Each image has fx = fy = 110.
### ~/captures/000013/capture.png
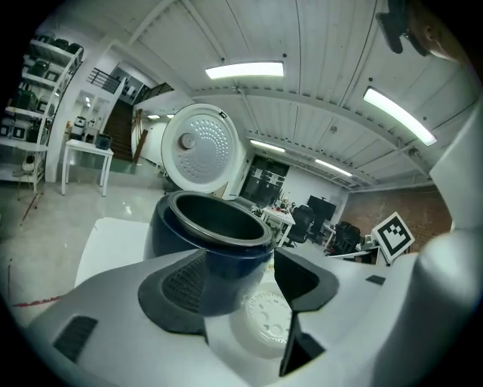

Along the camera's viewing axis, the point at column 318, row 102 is 138 cm out.
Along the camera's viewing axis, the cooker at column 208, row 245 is 12 cm out.
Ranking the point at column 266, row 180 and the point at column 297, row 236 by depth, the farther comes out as the point at column 266, row 180.
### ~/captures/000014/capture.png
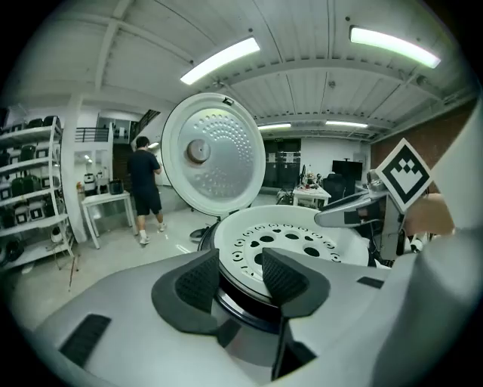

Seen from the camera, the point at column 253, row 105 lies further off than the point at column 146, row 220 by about 46 cm.
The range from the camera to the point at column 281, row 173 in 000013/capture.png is 449 cm.
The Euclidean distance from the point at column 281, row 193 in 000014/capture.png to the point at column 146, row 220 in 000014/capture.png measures 378 cm.
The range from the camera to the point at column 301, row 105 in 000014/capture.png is 231 cm.
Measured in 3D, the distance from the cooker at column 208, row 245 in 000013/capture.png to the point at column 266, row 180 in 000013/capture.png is 472 cm.
